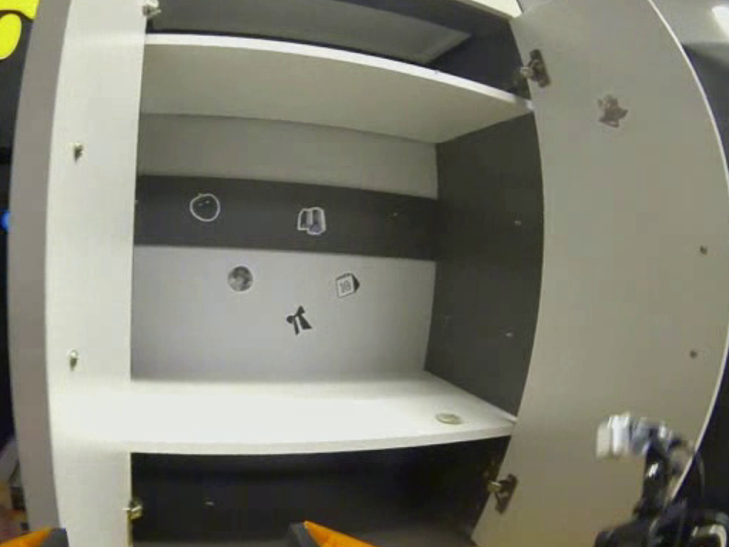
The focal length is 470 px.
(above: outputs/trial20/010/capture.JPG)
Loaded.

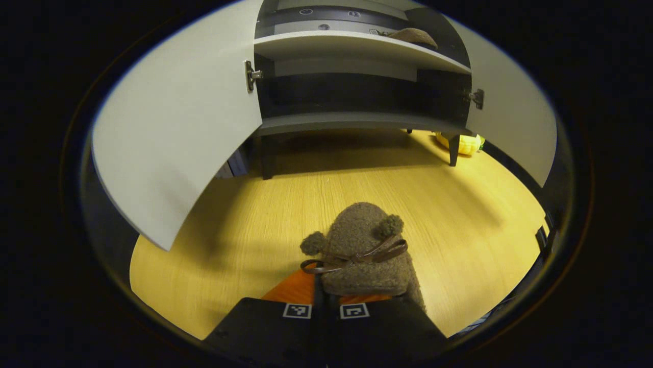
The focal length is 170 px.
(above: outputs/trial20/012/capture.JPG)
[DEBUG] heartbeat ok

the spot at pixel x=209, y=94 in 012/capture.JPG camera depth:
10 cm
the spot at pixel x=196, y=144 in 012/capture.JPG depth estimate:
10 cm
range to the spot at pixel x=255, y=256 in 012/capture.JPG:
20 cm
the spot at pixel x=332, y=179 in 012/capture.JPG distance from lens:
33 cm
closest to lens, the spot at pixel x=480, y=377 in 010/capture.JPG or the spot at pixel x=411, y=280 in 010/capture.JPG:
the spot at pixel x=480, y=377 in 010/capture.JPG
